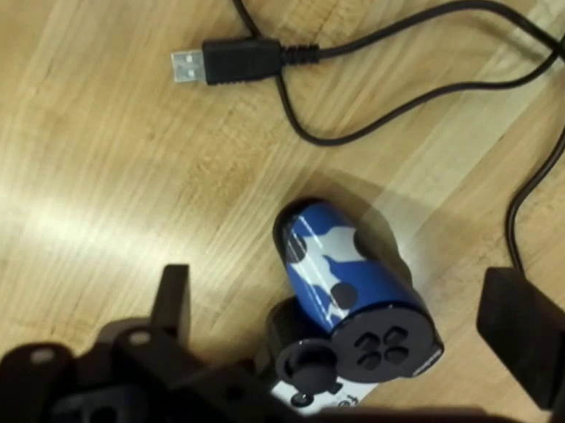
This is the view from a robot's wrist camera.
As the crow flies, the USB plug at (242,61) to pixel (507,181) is 0.130 m.
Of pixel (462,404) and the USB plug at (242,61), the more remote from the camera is pixel (462,404).
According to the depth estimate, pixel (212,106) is 0.227 m from the camera.
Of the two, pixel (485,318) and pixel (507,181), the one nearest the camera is pixel (485,318).
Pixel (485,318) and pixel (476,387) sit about 0.163 m from each other.
